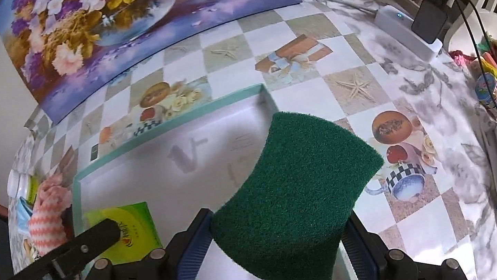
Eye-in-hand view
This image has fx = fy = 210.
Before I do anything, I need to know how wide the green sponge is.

My estimate is 5.8 cm.

